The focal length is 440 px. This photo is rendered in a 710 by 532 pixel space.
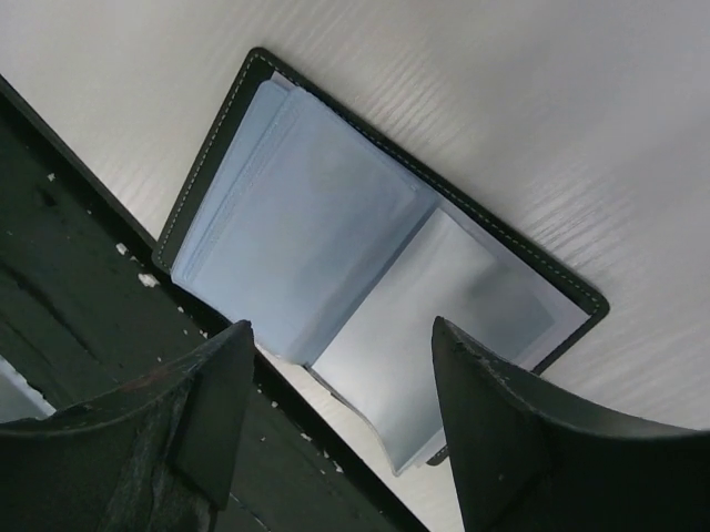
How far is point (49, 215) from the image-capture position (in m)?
0.204

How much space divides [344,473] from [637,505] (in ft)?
0.616

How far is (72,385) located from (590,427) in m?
0.262

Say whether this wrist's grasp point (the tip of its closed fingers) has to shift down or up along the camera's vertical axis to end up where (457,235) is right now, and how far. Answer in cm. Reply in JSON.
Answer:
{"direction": "up", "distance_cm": 3.3}

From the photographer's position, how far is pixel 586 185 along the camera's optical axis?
0.147m

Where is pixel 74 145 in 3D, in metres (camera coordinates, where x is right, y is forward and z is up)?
(-0.124, 0.191, 0.055)

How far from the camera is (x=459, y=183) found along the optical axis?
0.513ft

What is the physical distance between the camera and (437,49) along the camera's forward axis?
14.4 cm

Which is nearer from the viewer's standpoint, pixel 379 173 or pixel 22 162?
pixel 379 173

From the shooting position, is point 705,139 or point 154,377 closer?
point 154,377

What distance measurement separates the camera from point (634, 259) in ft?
0.496

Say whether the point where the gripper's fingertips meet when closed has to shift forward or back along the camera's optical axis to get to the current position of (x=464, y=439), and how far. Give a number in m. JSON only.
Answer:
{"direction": "back", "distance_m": 0.039}

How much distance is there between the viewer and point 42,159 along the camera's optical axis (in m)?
0.196

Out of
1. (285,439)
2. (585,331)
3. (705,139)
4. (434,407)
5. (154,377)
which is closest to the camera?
(154,377)

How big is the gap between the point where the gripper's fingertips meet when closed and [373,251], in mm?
34

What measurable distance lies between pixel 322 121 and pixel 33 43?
0.130 m

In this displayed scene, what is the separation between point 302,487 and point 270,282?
0.116 metres

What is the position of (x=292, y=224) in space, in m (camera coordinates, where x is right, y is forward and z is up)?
(-0.025, 0.173, 0.018)

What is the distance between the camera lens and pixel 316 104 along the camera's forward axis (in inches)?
6.11

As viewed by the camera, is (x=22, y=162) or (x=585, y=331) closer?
(x=585, y=331)

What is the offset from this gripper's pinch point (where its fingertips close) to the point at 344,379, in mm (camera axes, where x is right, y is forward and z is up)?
(-1, 46, -29)

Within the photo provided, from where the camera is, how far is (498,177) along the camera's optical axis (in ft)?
0.501

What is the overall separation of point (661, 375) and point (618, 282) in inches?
1.67

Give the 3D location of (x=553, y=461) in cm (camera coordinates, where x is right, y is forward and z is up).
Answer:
(2.9, 6.3, -2.8)

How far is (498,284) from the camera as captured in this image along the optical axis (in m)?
0.161

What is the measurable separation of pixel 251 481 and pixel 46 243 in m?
0.160

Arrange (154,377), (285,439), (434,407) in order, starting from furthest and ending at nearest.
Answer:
(285,439), (434,407), (154,377)
